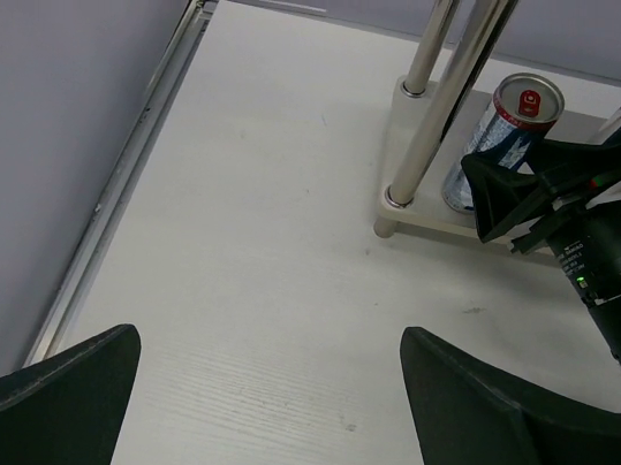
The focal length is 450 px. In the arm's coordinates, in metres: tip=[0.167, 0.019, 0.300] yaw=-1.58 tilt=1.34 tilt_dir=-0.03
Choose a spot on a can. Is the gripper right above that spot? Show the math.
Can: at (525, 106)
Spot straight below the gripper: (256, 442)
Gap right in the picture ~ 0.195 m
Gap up in the picture ~ 0.220 m
Picture right, in the arm's axes = (cos(yaw), sin(yaw)) = (cos(-1.58), sin(-1.58)) = (-0.009, -1.000)
Picture up, in the arm's axes = (-sin(yaw), cos(yaw)) = (1.000, -0.009)
Move = gap right * picture right + gap up * picture up = 0.195 * (-0.009, -1.000) + 0.220 * (1.000, -0.009) = (0.218, -0.197) m
Goal = tip + move = (0.167, 0.019) + (0.218, -0.197) = (0.385, -0.178) m
Distance to move = sqrt(0.218**2 + (-0.197)**2) = 0.294 m
Lined up (within 0.02 m)? 0.294 >= 0.02, so no
